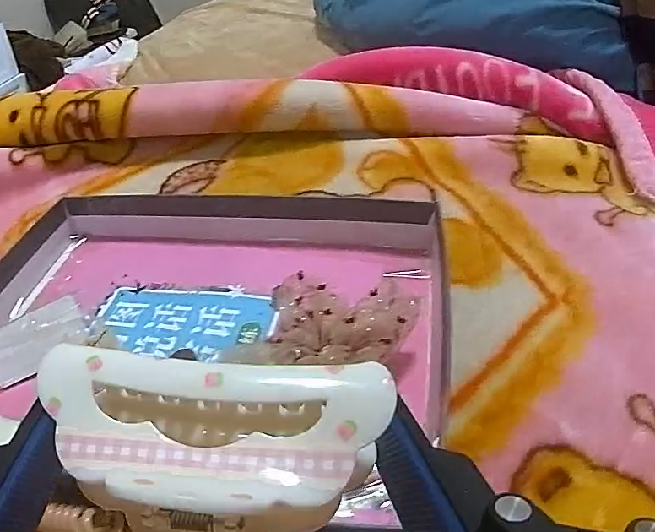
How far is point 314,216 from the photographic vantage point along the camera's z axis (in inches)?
14.50

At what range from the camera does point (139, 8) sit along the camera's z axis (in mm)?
1965

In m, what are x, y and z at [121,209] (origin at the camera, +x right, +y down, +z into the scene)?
(-0.164, -0.047, 0.390)

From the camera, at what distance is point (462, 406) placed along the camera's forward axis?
26.4cm

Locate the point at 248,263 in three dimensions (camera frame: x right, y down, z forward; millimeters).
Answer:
(-56, -2, 366)

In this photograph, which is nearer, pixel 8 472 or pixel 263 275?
pixel 8 472

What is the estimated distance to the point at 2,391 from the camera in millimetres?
274

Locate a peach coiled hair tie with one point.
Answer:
[89, 529]

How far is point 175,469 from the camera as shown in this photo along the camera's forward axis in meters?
0.09

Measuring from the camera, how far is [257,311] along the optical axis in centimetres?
32.3

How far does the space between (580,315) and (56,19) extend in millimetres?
2325

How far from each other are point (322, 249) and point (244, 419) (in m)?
0.28

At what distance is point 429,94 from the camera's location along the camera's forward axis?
1.563ft

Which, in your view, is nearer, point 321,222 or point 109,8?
point 321,222

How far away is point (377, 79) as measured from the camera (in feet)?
1.68

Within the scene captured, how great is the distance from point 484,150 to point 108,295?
33.5 cm

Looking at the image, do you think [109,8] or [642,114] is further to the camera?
[109,8]

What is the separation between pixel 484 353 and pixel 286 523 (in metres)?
0.23
